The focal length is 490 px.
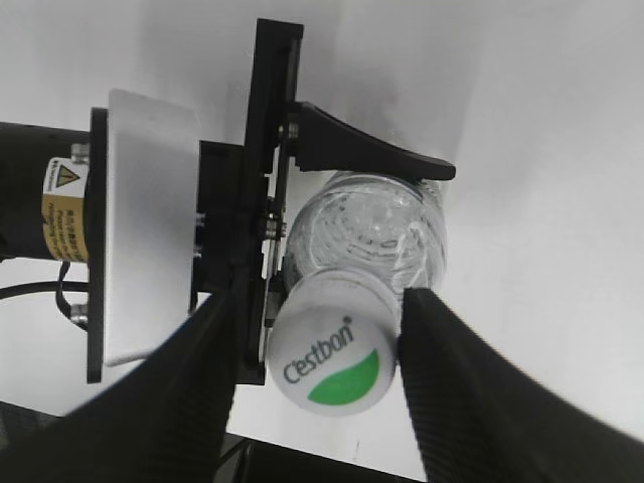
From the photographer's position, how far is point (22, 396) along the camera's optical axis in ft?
1.342

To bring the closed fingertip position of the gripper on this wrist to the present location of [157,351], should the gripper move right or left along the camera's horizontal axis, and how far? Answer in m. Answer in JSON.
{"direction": "left", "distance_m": 0.029}

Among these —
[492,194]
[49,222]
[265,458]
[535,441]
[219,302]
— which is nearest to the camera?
[535,441]

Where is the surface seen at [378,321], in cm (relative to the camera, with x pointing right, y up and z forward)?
(1.3, -2.3, 11.6)

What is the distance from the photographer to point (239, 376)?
232 mm

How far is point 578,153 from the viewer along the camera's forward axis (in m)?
0.257

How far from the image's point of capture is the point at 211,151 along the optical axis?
18.5 cm

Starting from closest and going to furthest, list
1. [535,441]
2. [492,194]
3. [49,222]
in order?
[535,441]
[49,222]
[492,194]

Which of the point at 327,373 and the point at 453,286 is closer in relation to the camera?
the point at 327,373

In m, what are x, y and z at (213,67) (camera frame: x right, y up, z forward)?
(-0.065, 0.090, 0.288)

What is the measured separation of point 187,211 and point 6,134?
110 millimetres

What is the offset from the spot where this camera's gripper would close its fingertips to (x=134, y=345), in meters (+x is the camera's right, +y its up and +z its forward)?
(-0.051, -0.008, 0.015)

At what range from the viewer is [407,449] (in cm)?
33.4

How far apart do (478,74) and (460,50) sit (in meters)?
0.016

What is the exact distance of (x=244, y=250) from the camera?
0.608ft

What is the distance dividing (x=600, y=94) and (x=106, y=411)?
0.259m

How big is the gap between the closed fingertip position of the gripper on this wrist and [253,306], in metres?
0.105

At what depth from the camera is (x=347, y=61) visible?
0.270 metres

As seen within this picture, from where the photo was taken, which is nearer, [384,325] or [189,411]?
[189,411]

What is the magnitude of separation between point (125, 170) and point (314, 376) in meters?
0.068

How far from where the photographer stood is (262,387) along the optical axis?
0.349m

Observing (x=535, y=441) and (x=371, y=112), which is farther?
(x=371, y=112)

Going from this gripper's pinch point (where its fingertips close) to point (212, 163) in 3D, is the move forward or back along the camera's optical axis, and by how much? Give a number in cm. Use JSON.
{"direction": "forward", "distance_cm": 6.2}

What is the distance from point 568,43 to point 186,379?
0.243 meters

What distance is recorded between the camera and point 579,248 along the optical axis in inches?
10.65

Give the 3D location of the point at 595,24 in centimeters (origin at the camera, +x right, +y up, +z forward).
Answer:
(13.0, 9.5, 23.9)

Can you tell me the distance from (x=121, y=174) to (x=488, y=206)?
0.684 feet
